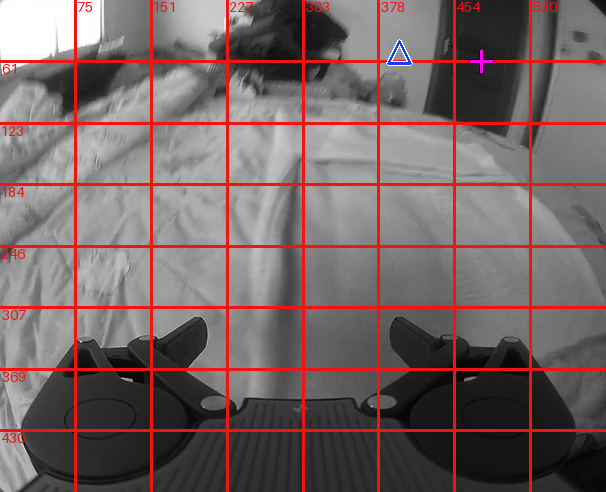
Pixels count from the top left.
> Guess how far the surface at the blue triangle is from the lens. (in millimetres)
1809
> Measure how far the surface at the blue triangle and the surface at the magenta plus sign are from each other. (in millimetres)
773
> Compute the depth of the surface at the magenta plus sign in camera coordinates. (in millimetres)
1644
